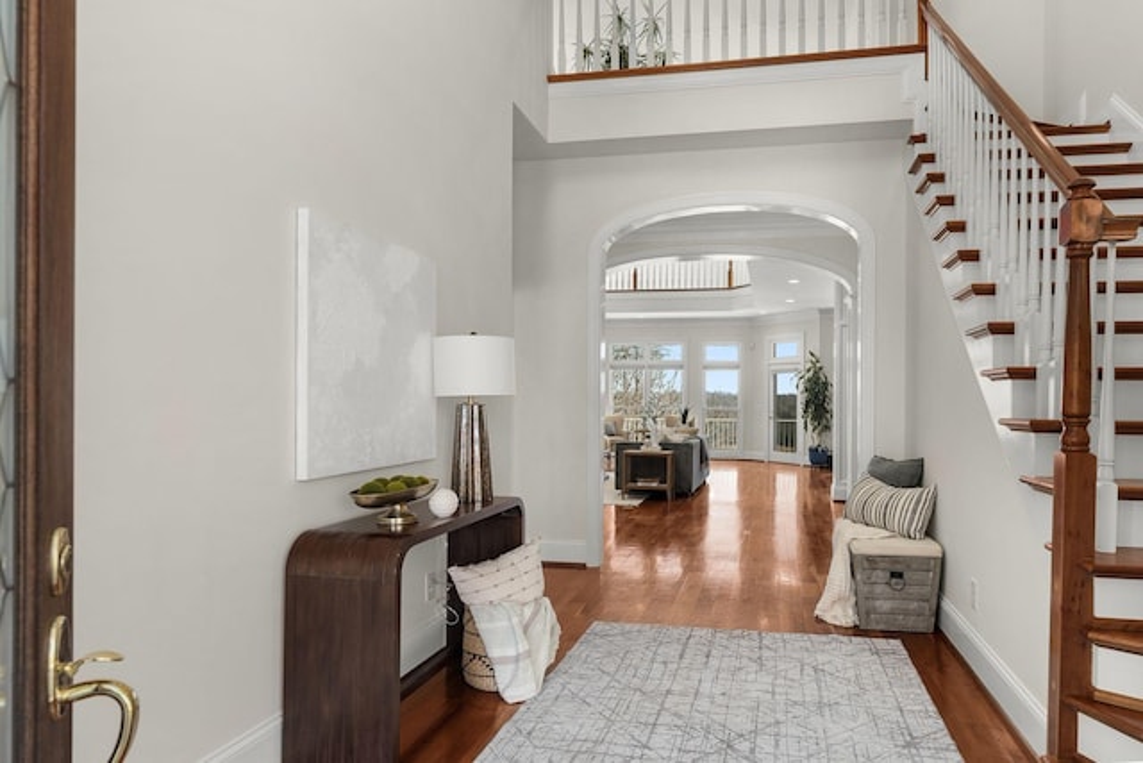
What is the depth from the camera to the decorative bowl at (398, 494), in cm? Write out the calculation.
Edges: (350, 496), (435, 486)
Actual size across the line of sight ≈ 30.1 cm
Size in the image = √((435 − 350)² + (496 − 486)²) = 86 px
Focal length ≈ 850 px
Depth = focal length × actual size ÷ size in the image = 850 × 30.1 ÷ 86 = 297.5 cm
